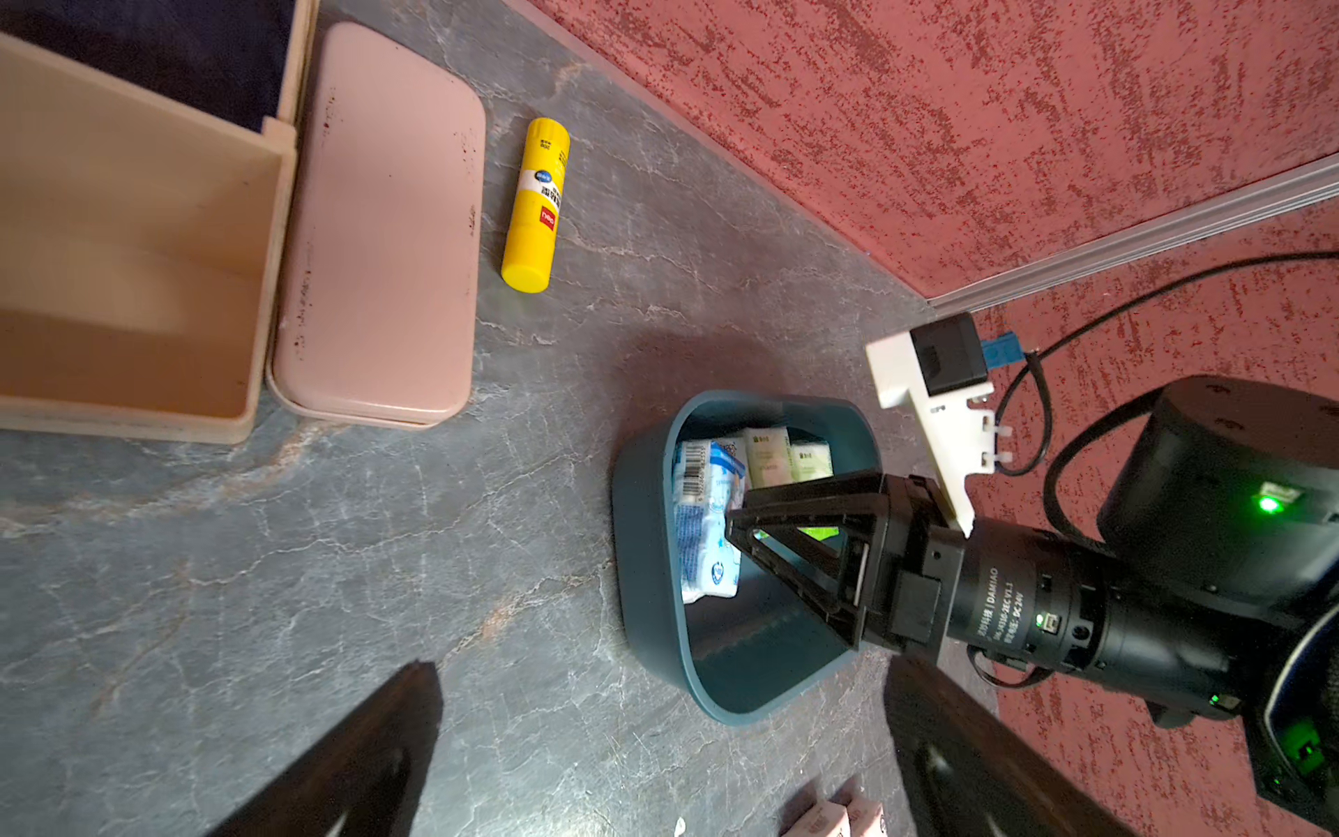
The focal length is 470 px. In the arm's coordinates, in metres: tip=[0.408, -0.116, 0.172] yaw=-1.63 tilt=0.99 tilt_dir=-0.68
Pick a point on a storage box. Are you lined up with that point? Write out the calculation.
Storage box: pixel (146, 193)
Going straight down, the gripper lands at: (426, 616)
Error right in the picture ≈ -0.105 m
Error up in the picture ≈ 0.116 m
Picture right, in the arm's axes = (cos(yaw), sin(yaw)) = (cos(-1.63), sin(-1.63)) = (-0.059, -0.998)
Picture up, in the arm's axes = (-sin(yaw), cos(yaw)) = (0.998, -0.059)
Move = error right × picture right + error up × picture up = -0.105 × (-0.059, -0.998) + 0.116 × (0.998, -0.059) = (0.122, 0.098) m
Goal = tip + move = (0.408, -0.116) + (0.122, 0.098) = (0.530, -0.018) m
Length of the move = √(0.122² + 0.098²) = 0.156 m
Lined up (within 0.02 m)? 0.156 ≥ 0.02, so no
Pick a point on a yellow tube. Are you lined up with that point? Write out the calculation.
Yellow tube: pixel (532, 236)
Going straight down, the gripper lands at: (426, 616)
Error right in the picture ≈ 0.022 m
Error up in the picture ≈ 0.180 m
Picture right, in the arm's axes = (cos(yaw), sin(yaw)) = (cos(-1.63), sin(-1.63)) = (-0.059, -0.998)
Picture up, in the arm's axes = (-sin(yaw), cos(yaw)) = (0.998, -0.059)
Move = error right × picture right + error up × picture up = 0.022 × (-0.059, -0.998) + 0.180 × (0.998, -0.059) = (0.178, -0.033) m
Goal = tip + move = (0.408, -0.116) + (0.178, -0.033) = (0.586, -0.149) m
Length of the move = √(0.178² + (-0.033)²) = 0.181 m
Lined up (within 0.02 m)? 0.181 ≥ 0.02, so no
